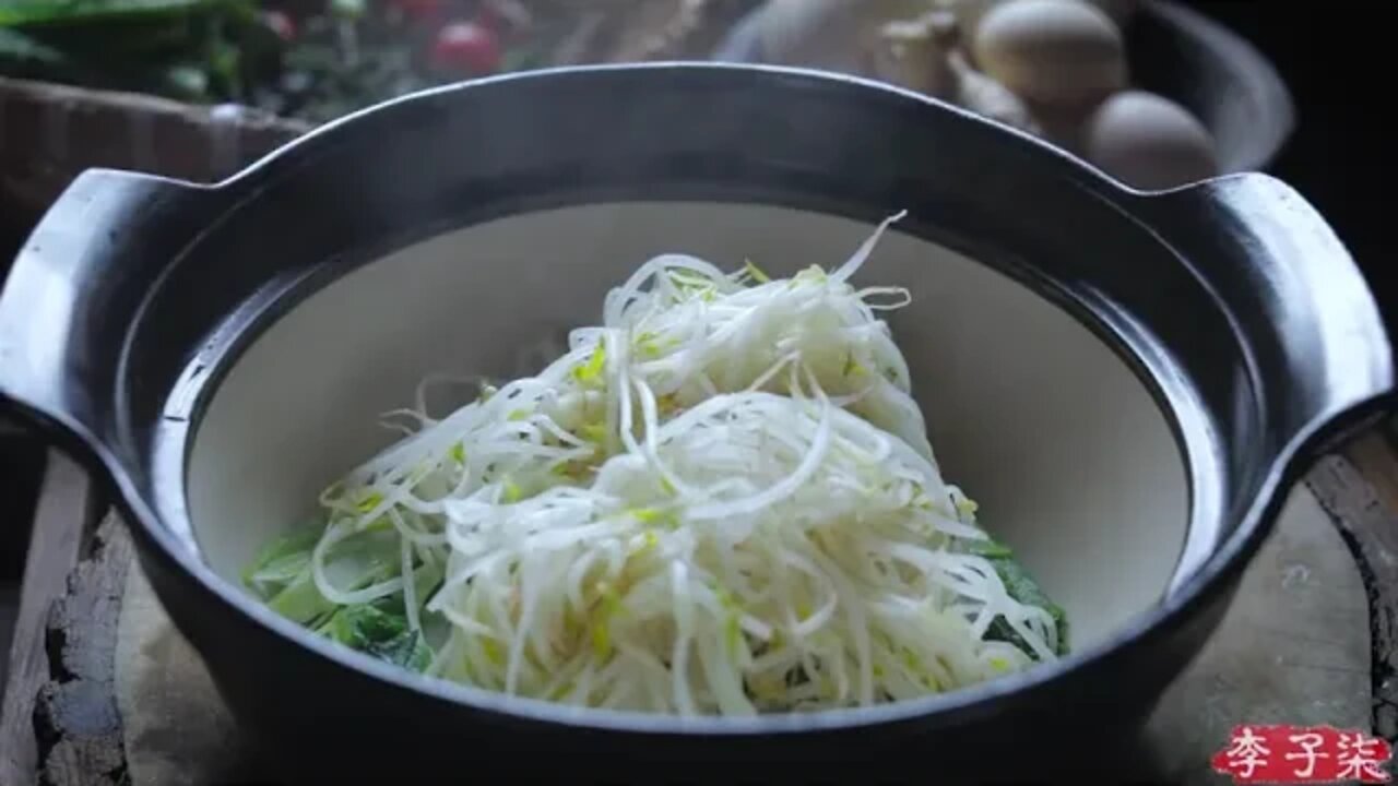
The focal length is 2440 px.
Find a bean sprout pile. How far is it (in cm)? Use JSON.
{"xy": [675, 516], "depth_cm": 55.2}
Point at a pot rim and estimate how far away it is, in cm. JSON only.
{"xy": [830, 719], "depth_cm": 48.1}
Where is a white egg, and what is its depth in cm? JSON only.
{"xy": [1149, 142], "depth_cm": 89.9}
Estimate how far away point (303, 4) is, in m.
1.088
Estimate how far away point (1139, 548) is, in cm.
59.3
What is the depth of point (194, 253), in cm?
59.2
